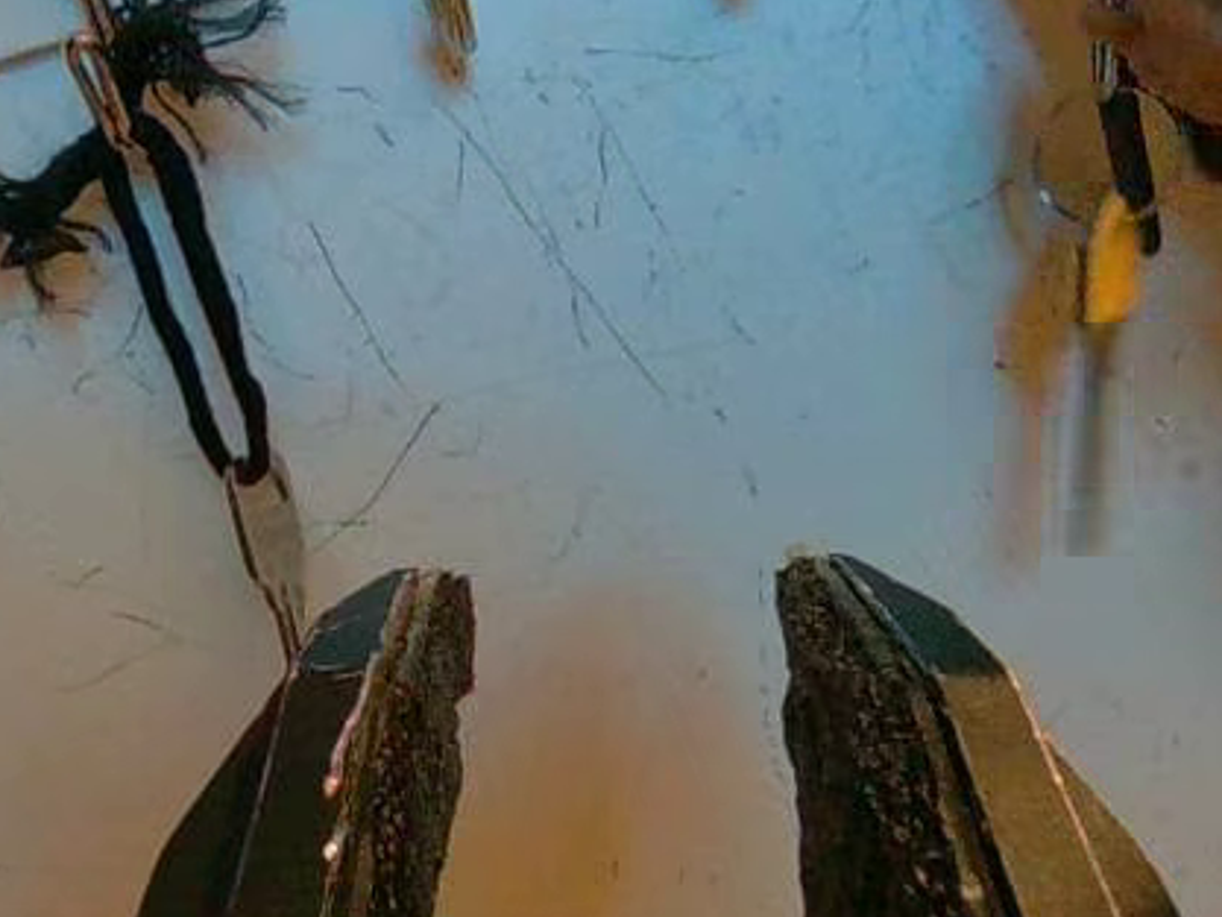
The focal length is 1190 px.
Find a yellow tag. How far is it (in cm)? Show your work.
Position in the image: (1112, 256)
Edges: (1108, 325), (1116, 193)
Size in pixels = √((1116 − 1108)² + (325 − 193)²) = 132 px
Physical size ≈ 1.7 cm
Distance from the camera = focal length × physical size ÷ size in pixels = 1190 × 1.7 ÷ 132 = 15.3 cm
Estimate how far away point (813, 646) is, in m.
0.099
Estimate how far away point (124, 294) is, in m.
0.148
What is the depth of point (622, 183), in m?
0.152
